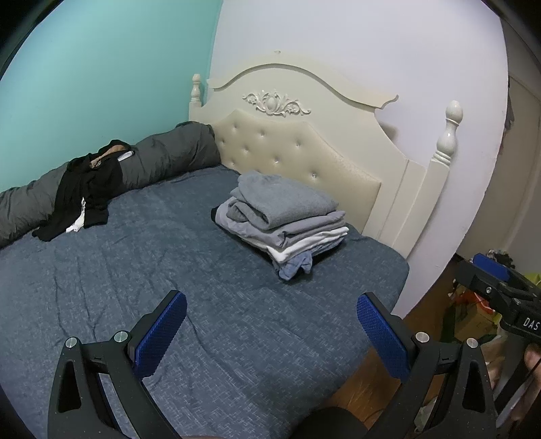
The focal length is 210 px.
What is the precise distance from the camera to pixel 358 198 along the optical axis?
0.685m

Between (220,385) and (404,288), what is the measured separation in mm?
828

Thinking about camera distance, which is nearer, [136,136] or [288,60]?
[288,60]

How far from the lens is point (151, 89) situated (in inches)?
36.03

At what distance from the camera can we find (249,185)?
558 millimetres

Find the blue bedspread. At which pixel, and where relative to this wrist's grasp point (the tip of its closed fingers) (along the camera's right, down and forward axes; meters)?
(169, 270), offset (-0.285, 0.080, 0.403)

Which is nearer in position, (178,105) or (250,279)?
(250,279)

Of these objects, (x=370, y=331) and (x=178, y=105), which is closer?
(x=370, y=331)

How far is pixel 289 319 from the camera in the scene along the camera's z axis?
0.443 meters

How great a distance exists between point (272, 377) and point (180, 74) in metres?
1.565

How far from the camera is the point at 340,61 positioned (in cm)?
58.3

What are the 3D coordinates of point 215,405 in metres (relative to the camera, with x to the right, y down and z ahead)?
(-0.099, 0.315, 0.267)

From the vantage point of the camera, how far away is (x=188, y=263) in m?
0.565

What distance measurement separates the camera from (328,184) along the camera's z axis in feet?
2.450

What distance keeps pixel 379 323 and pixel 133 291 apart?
0.570m

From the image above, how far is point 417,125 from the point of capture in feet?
1.700

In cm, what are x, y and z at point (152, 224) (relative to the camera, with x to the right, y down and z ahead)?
(-43.8, -2.0, 68.5)

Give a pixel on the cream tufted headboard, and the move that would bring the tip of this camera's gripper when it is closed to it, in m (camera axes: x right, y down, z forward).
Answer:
(304,149), offset (0.132, -0.348, 0.629)

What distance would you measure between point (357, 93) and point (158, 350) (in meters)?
0.752

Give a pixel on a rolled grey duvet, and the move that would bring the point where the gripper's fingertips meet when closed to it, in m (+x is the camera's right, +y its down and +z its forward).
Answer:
(162, 155), offset (-0.535, -0.403, 0.761)
